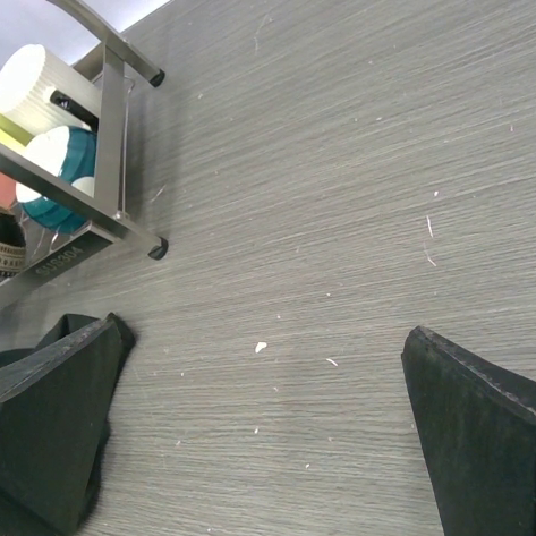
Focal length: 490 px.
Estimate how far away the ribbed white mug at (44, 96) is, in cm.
52.8
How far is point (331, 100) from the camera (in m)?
0.431
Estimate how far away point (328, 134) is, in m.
0.419
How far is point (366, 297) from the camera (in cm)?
34.2
